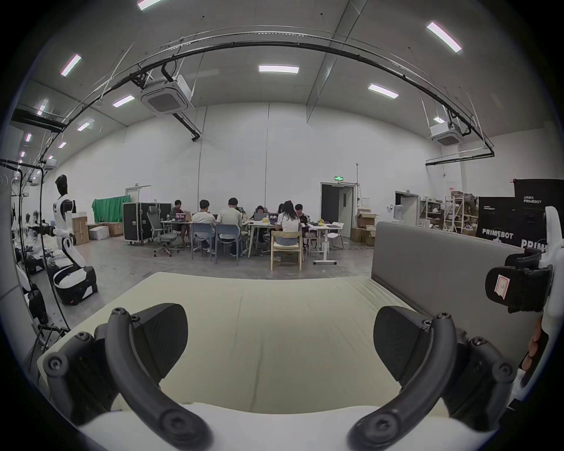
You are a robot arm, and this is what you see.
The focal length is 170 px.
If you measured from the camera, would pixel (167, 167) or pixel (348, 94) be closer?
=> pixel (348, 94)
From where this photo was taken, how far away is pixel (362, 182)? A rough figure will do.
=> 6.1 m
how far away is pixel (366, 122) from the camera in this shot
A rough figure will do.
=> 5.8 m
